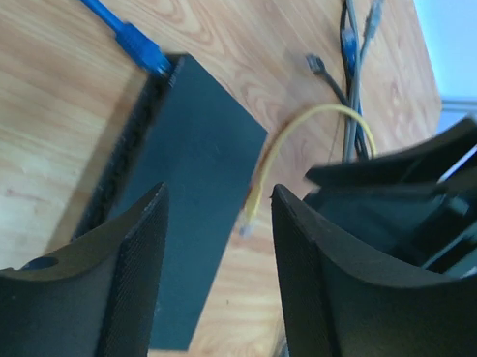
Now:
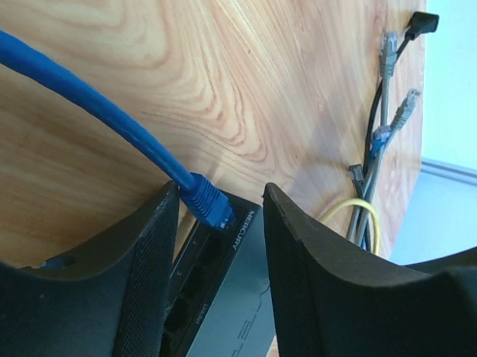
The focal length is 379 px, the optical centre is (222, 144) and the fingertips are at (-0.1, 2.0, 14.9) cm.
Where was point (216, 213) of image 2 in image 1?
[150, 56]
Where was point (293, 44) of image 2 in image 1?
out of view
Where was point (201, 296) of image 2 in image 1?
[148, 121]
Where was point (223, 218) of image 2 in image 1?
[159, 63]
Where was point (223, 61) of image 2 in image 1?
out of view
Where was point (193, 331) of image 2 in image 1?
[143, 144]
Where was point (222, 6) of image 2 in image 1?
out of view
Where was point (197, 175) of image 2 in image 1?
[127, 23]
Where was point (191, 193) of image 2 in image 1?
[122, 33]
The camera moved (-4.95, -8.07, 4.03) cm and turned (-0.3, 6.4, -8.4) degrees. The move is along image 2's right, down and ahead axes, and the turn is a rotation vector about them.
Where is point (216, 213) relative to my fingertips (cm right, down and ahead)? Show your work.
In image 1: (150, 56)
Lens distortion: small
Without the rotation = (150, 56) rotated by (0.3, -6.4, 8.4) degrees = (119, 39)
Shift in y = 39 − 213 = -174 px
Pixels from centre = 39 − 144 = -105 px
Depth = (focal length × move down − pixels from centre × move ahead) / shift = (379 × (-8.07) − (-105) × 4.03) / (-174) = (-3058.53 − (-423.15)) / (-174) = -2635.38 / (-174) = 15.1 cm
Right of the camera = (x − centre x) × depth / focal length = (216 − 222) × 15.1 / 379 = -0.2 cm
Down from the camera = (y − centre y) × depth / focal length = (213 − 144) × 15.1 / 379 = 2.7 cm
From the fingertips = (right, down, depth) − fingertips = (-0.2, 2.7, 15.1) − (-0.1, 2.0, 14.9) = (-0.1, 0.7, 0.2) cm
Would closing now pinch that exact spot? yes
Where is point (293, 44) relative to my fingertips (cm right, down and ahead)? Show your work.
In image 1: out of view, so can't triangulate
Estimated depth ≈ 20.5 cm
Right of the camera = (x − centre x) × depth / focal length = (293 − 222) × 20.5 / 379 = 3.8 cm
Down from the camera = (y − centre y) × depth / focal length = (44 − 144) × 20.5 / 379 = -5.4 cm
From the fingertips = (right, down, depth) − fingertips = (3.8, -5.4, 20.5) − (-0.1, 2.0, 14.9) = (3.9, -7.4, 5.6) cm
Would closing now pinch that exact spot? no
